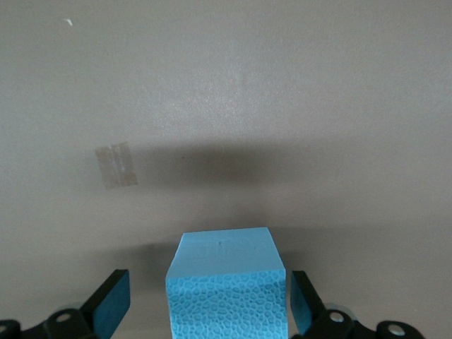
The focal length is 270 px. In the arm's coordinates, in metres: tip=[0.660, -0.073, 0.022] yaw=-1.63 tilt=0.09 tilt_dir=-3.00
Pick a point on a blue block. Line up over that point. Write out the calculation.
Blue block: pixel (227, 275)
Where the gripper would land: (211, 276)
Error right in the picture ≈ 0.010 m
Error up in the picture ≈ 0.016 m
Picture right, in the arm's axes = (cos(yaw), sin(yaw)) = (cos(-1.63), sin(-1.63)) = (-0.059, -0.998)
Picture up, in the arm's axes = (-sin(yaw), cos(yaw)) = (0.998, -0.059)
Move = error right * picture right + error up * picture up = 0.010 * (-0.059, -0.998) + 0.016 * (0.998, -0.059) = (0.015, -0.011) m
Goal = tip + move = (0.660, -0.073) + (0.015, -0.011) = (0.675, -0.084) m
Length of the move = sqrt(0.015^2 + (-0.011)^2) = 0.019 m
Lined up already (within 0.02 m)? 0.019 < 0.02, so yes
